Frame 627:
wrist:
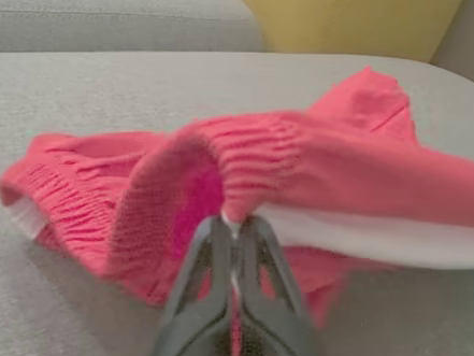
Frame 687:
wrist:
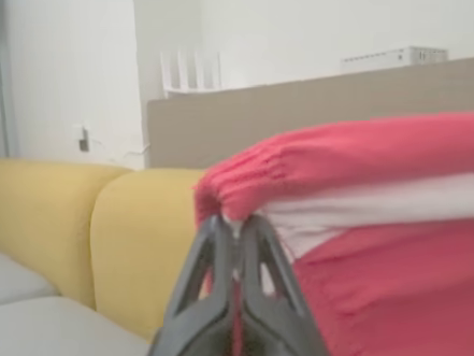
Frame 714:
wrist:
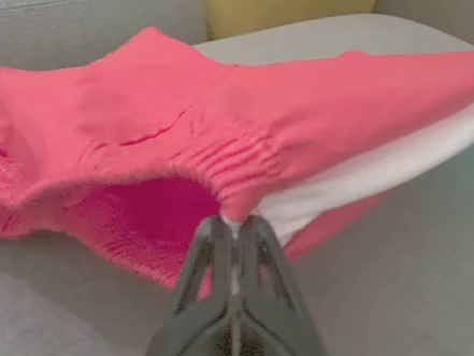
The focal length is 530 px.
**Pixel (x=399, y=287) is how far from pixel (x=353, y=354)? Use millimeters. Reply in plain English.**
Measured in 3D, the distance from pixel (x=353, y=354) to pixel (x=399, y=287) is 49 mm.

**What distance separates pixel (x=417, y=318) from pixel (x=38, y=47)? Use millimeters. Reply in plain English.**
The estimated distance from pixel (x=38, y=47) to pixel (x=417, y=318) is 409 mm.

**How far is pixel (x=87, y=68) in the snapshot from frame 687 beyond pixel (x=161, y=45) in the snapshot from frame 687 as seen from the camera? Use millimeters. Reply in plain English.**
The depth gap between pixel (x=161, y=45) in the snapshot from frame 687 and the farther pixel (x=87, y=68) in the snapshot from frame 687 is 278 mm.

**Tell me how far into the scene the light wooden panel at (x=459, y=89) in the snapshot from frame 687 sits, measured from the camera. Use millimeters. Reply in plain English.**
The camera sees the light wooden panel at (x=459, y=89) in the snapshot from frame 687 at a depth of 909 mm.

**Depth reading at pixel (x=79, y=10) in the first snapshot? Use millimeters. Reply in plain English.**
Pixel (x=79, y=10) in the first snapshot has a depth from the camera of 602 mm.

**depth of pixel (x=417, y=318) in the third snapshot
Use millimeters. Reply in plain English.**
The distance from the camera to pixel (x=417, y=318) in the third snapshot is 227 mm.

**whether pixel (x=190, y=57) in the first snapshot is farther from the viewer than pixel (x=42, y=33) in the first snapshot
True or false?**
False.

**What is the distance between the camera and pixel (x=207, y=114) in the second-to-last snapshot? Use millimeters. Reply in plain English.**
The distance between the lens and pixel (x=207, y=114) in the second-to-last snapshot is 1494 mm.

